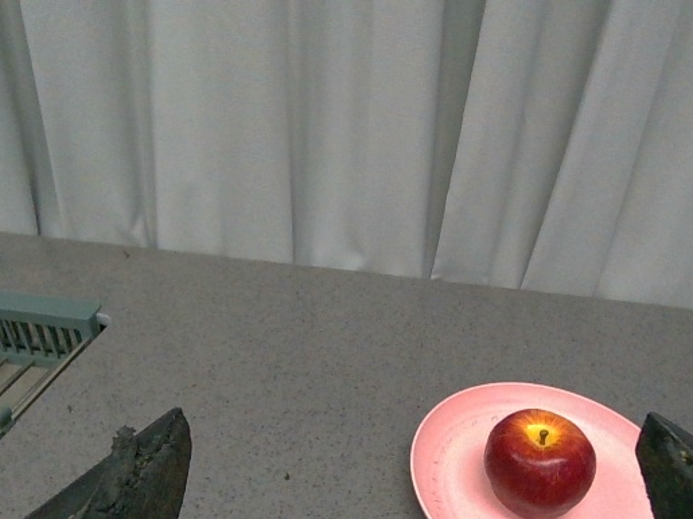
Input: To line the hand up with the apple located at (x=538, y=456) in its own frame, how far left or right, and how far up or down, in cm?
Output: Right: 12.0 centimetres, then down: 20.6 centimetres.
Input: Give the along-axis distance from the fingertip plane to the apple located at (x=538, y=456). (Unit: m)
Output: 0.211 metres.
